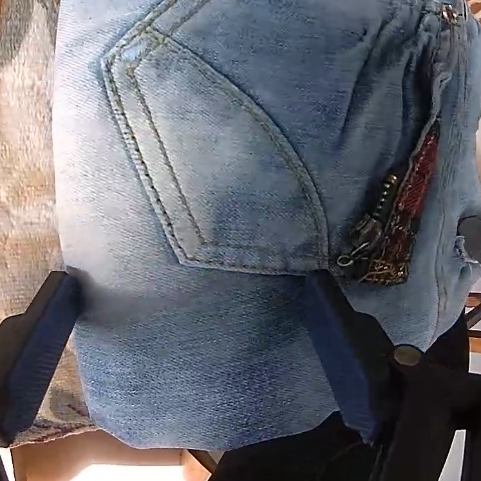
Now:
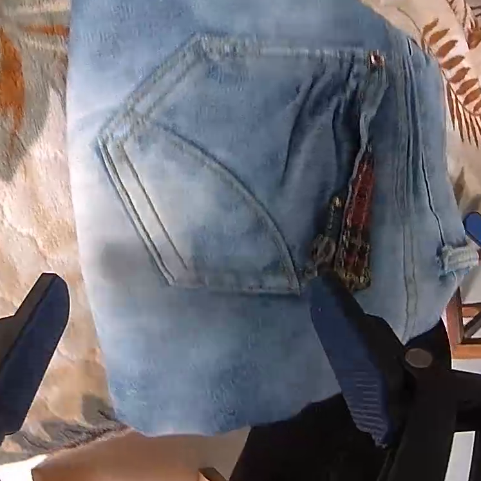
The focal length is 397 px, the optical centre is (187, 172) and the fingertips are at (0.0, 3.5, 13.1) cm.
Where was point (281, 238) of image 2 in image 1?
[323, 215]
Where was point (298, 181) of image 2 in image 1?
[356, 146]
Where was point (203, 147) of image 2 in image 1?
[241, 84]
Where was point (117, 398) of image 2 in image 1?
[96, 398]
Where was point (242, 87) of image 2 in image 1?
[297, 15]
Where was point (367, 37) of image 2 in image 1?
out of view
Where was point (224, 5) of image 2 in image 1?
out of view
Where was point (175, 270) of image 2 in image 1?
[188, 243]
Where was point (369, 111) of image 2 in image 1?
[445, 74]
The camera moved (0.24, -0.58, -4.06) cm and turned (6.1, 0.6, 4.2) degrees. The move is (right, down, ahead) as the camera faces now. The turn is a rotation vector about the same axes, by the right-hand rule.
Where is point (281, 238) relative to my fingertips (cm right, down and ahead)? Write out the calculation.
Same point in image 1: (323, 215)
Lens distortion: small
Without the rotation = (323, 215) rotated by (-6.1, -0.6, -4.2) degrees = (325, 248)
Disparity in x = 325 - 281 = 44 px
Pixels from centre = 325 - 187 = 138 px
Depth = (focal length * move right - pixels from centre * move ahead) / disparity = (397 * 0.24 - 138 * (-4.06)) / 44 = (95.28 - (-560.28)) / 44 = 655.56 / 44 = 14.9 cm
Right of the camera = (x - centre x) * depth / focal length = (281 - 187) * 14.9 / 397 = 3.5 cm
Down from the camera = (y - centre y) * depth / focal length = (238 - 172) * 14.9 / 397 = 2.5 cm
Offset = (right, down, depth) - fingertips = (3.5, 2.5, 14.9) - (0.0, 3.5, 13.1) = (3.5, -1.0, 1.8) cm
Would the fingertips close on that exact spot? no
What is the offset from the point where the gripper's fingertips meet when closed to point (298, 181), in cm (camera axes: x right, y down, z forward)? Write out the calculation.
Same point in image 1: (356, 146)
Lens distortion: too large to triangulate
Estimated depth: about 15.6 cm
Right of the camera = (x - centre x) * depth / focal length = (298 - 187) * 15.6 / 397 = 4.4 cm
Down from the camera = (y - centre y) * depth / focal length = (181 - 172) * 15.6 / 397 = 0.4 cm
Offset = (right, down, depth) - fingertips = (4.4, 0.4, 15.6) - (0.0, 3.5, 13.1) = (4.4, -3.1, 2.5) cm
Would the fingertips close on that exact spot? no
